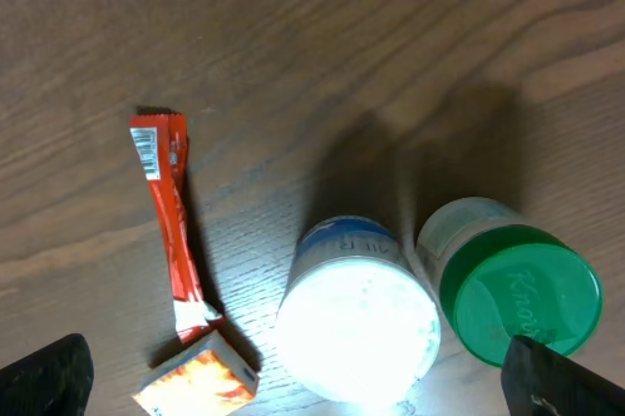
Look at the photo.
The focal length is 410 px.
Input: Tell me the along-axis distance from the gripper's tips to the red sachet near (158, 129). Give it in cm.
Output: 17.7 cm
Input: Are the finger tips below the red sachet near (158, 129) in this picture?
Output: yes
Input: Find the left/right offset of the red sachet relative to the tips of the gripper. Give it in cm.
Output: 8.3 cm left
